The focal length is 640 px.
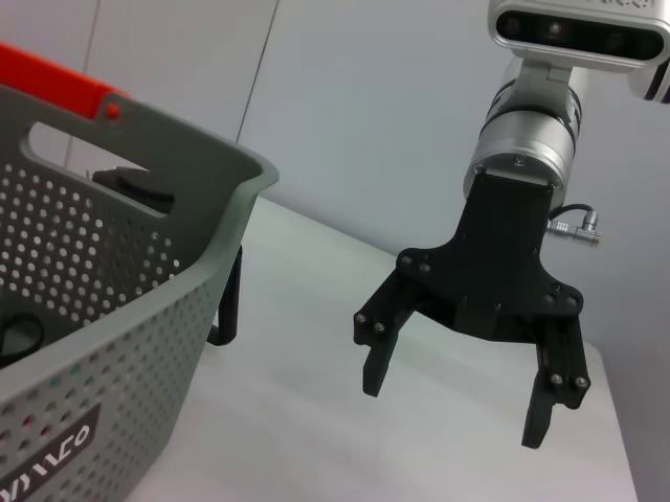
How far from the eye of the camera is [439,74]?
830 millimetres

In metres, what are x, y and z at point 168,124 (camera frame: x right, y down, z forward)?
(-0.095, -0.078, 0.381)

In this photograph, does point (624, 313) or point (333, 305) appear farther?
point (624, 313)

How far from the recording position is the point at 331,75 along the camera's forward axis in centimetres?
87.4

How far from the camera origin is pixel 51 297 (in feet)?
1.431

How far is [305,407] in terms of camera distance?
49.1 centimetres

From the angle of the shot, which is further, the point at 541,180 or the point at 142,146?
the point at 142,146

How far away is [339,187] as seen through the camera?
0.909 m

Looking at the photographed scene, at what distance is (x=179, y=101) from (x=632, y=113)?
1.759 ft

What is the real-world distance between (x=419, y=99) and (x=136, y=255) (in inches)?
21.28

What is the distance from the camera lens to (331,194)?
916mm

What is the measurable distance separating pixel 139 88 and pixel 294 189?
1.061ft

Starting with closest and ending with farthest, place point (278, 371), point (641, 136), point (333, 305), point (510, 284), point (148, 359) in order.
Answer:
point (148, 359)
point (510, 284)
point (278, 371)
point (333, 305)
point (641, 136)

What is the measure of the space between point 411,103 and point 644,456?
0.562 m

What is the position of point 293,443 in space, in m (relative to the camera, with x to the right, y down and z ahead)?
(-0.024, 0.132, 0.448)

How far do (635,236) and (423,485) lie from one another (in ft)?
1.651

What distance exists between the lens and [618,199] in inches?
31.43

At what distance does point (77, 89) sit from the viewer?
39.3 cm

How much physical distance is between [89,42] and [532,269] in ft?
1.397

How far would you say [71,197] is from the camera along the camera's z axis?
0.415 meters

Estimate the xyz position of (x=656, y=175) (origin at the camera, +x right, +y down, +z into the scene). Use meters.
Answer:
(0.398, -0.097, 0.779)

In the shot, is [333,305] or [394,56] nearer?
[333,305]

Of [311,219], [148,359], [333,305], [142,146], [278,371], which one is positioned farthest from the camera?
[311,219]
